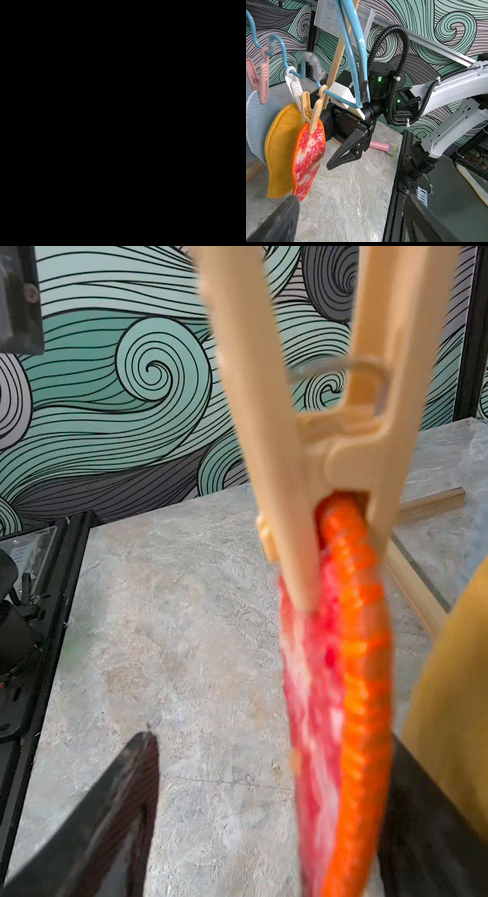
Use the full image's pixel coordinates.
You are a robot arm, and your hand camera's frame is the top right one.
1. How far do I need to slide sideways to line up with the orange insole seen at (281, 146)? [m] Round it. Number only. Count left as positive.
+0.12
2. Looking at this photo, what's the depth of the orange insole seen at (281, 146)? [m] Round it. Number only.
0.22
